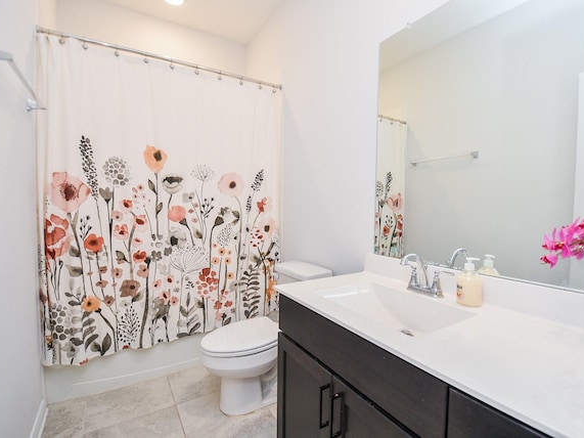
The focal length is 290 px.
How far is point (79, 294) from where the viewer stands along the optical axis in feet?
5.65

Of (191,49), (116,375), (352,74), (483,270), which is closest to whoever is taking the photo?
(483,270)

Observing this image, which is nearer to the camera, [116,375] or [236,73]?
[116,375]

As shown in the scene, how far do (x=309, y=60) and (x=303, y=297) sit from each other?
1.58 m

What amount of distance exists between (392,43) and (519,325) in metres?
1.25

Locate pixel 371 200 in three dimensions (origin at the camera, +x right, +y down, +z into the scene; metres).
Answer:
(0.41, -0.10, 1.46)

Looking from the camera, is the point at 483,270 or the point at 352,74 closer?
the point at 483,270

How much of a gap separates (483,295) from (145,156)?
1938mm

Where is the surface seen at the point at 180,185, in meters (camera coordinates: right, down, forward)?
(-0.74, -0.22, 1.95)

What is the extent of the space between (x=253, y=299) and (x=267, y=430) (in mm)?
893

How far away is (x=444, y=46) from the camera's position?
3.77 ft

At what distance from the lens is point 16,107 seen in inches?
50.5

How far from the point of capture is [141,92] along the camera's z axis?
184 centimetres

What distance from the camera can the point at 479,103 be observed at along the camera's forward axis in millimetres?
1035

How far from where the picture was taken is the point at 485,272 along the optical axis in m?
0.99

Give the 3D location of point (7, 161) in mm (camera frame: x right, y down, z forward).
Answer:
(-1143, -233, 1201)

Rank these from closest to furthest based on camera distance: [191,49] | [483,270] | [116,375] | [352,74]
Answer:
[483,270] → [352,74] → [116,375] → [191,49]

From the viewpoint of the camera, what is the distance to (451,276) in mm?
1088

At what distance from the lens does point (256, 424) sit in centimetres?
154

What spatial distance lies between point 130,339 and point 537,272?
2140mm

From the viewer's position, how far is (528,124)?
90 centimetres

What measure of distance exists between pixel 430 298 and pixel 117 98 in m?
2.01

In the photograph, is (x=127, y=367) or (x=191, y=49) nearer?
(x=127, y=367)
